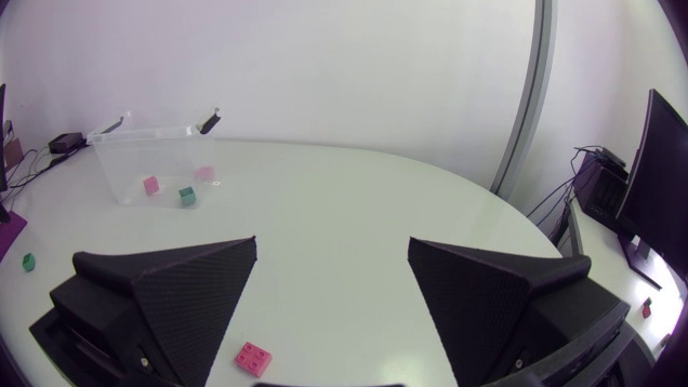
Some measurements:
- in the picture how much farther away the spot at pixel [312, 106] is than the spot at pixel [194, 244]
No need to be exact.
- 35 cm
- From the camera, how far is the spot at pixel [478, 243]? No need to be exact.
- 45 cm
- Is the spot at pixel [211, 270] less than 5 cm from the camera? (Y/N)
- N
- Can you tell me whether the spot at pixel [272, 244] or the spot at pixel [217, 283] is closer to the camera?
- the spot at pixel [217, 283]
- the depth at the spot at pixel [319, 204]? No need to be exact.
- 50 cm
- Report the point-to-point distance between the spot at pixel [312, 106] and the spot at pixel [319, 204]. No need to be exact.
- 36 cm
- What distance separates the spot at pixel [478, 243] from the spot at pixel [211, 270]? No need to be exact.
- 50 cm
